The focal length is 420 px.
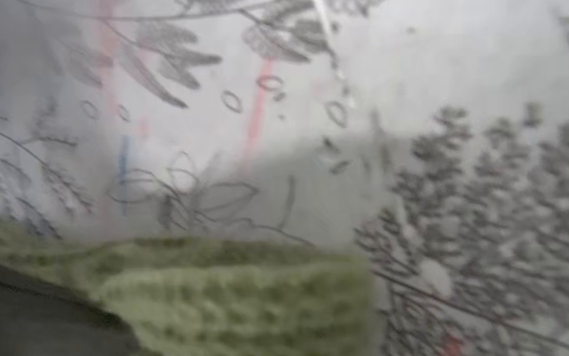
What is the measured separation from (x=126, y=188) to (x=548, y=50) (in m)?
0.098

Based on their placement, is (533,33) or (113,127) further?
(113,127)

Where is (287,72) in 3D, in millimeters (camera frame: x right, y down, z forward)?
(0, -20, 90)

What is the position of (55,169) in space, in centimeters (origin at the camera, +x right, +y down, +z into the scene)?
(-7.2, -0.2, 12.8)

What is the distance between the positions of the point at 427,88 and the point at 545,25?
1.8cm

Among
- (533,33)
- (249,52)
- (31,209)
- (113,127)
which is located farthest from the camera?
(31,209)

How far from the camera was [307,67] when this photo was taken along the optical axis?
0.289 feet

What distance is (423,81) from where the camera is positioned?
0.257 feet

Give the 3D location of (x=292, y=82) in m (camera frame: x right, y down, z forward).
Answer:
(0.001, -0.018, 0.090)

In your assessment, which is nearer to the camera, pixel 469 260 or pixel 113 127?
pixel 469 260

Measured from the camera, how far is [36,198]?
135mm

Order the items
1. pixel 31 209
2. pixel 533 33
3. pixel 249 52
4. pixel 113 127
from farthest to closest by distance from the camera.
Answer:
pixel 31 209 → pixel 113 127 → pixel 249 52 → pixel 533 33

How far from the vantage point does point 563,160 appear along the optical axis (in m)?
0.070

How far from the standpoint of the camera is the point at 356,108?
84 millimetres

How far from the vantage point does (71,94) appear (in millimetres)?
121

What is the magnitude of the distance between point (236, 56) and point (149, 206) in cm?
4.4

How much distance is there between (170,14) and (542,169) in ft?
0.272

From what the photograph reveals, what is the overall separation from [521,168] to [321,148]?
3.6cm

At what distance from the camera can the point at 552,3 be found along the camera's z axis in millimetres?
70

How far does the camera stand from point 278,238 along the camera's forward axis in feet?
0.311

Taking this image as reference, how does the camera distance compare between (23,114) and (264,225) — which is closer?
(264,225)

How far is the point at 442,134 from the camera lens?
7.8 centimetres
